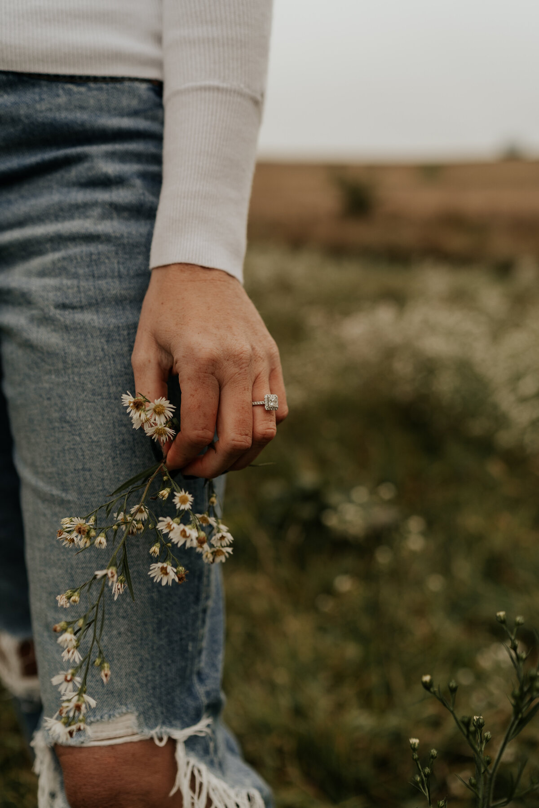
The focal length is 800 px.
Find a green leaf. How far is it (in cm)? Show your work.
Location: (128, 574)
Edges: (124, 547), (133, 601)
Apparent size = √((133 − 124)² + (601 − 547)²) = 55 px
Actual size ≈ 3.7 cm
Depth = focal length × actual size / apparent size = 800 × 3.7 / 55 = 53.8 cm
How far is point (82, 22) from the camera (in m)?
0.613
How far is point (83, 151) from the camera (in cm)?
62.4
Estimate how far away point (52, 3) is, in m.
0.606
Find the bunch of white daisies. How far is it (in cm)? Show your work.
Location: (118, 562)
Edges: (52, 735), (174, 407)
Apparent size = √((174 − 52)² + (735 − 407)²) = 350 px
Actual size ≈ 24.0 cm
Depth = focal length × actual size / apparent size = 800 × 24.0 / 350 = 54.9 cm
